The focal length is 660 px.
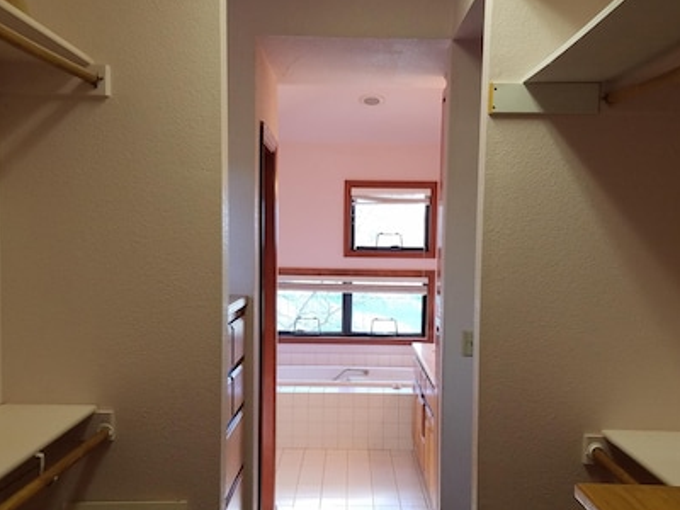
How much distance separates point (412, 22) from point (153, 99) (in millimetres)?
1177

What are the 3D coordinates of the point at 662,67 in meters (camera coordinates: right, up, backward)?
(0.83, 0.48, -1.71)

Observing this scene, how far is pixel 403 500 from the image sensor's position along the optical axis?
381 cm

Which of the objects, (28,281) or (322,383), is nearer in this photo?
(28,281)

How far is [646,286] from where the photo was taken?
1.83m

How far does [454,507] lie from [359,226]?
3.51 m

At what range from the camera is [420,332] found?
5.87 meters

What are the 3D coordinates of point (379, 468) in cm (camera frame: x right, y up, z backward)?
(27, -146, -443)

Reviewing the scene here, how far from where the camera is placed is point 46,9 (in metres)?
1.87

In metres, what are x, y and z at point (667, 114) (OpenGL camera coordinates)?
(0.91, 0.39, -1.83)

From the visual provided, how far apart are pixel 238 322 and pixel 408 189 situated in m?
3.51

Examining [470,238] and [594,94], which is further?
[470,238]

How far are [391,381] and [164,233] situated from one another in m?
4.01

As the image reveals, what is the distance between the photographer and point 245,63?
2699 millimetres

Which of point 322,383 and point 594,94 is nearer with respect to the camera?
point 594,94

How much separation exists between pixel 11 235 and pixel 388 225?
14.1ft

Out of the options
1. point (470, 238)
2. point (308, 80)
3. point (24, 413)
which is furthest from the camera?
point (308, 80)

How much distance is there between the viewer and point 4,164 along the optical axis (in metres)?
1.85

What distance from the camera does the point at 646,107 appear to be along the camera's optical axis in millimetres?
1826

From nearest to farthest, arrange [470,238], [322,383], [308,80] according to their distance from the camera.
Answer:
[470,238], [308,80], [322,383]

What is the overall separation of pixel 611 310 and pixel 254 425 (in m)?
1.60

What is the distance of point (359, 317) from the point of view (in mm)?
5923

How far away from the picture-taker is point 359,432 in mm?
4868
